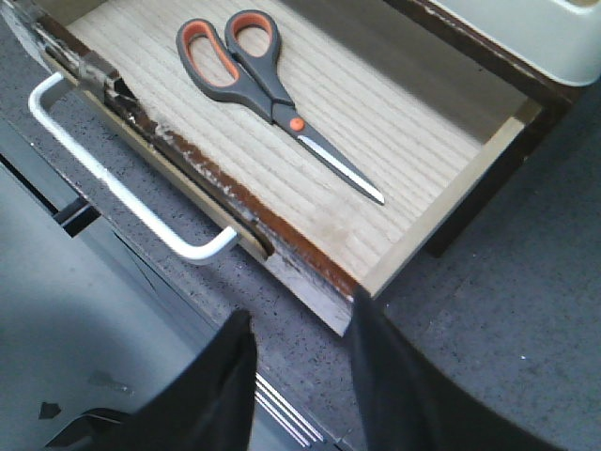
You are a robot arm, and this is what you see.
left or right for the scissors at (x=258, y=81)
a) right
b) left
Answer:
b)
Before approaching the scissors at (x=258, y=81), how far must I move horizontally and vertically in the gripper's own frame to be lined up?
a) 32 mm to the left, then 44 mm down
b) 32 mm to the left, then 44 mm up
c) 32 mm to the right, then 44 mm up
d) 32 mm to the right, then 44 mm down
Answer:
b)
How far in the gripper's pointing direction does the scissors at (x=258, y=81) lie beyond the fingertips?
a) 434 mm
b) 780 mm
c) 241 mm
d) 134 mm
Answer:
c)
